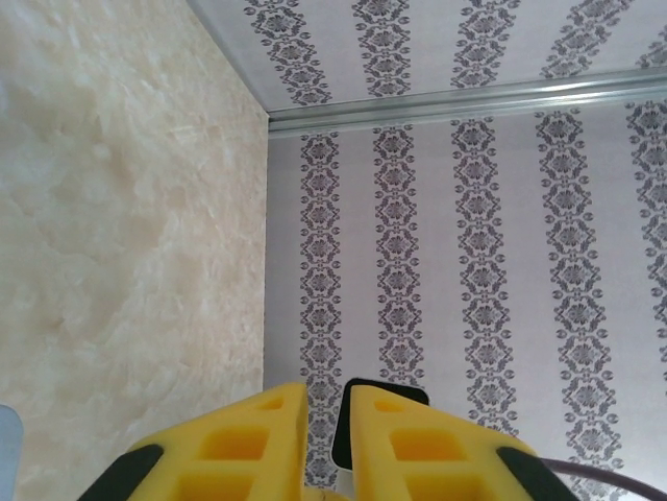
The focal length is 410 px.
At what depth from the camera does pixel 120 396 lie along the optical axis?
316 millimetres

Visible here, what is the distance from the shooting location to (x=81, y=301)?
0.931 feet

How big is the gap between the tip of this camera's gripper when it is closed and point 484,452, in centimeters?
3.9

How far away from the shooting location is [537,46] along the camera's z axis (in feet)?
1.90

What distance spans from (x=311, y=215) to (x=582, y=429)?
533 millimetres

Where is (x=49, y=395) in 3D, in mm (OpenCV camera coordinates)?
(-174, 88, 254)

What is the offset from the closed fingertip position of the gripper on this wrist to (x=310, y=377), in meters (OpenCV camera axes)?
(-0.028, 0.171, 0.590)

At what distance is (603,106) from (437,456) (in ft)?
2.55

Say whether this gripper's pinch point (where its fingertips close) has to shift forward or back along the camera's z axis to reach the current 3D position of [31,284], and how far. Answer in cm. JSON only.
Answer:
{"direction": "forward", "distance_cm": 15.2}

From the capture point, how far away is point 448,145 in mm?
702

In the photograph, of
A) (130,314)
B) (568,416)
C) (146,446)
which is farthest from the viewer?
(568,416)

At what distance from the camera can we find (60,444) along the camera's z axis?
26.2 cm

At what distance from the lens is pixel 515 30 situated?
0.55 metres

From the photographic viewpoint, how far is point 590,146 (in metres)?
0.65

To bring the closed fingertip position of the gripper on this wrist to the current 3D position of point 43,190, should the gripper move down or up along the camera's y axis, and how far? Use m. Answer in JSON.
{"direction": "up", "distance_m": 0.074}

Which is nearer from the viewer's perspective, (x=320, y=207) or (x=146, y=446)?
(x=146, y=446)

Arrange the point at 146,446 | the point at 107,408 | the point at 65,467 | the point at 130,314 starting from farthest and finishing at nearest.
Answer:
the point at 130,314, the point at 107,408, the point at 65,467, the point at 146,446

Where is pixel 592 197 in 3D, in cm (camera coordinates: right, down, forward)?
(41.9, -8.8, 63.9)

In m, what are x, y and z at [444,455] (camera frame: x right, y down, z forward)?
(0.020, 0.035, 0.070)

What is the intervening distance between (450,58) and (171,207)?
466 millimetres

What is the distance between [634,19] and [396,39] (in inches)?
12.05

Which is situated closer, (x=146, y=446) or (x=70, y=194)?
(x=146, y=446)

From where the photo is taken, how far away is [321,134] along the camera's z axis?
0.76 meters

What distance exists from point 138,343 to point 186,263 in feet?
0.34

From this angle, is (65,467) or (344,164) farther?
(344,164)

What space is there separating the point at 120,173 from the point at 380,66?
0.45 m

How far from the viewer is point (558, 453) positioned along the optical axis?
0.59m
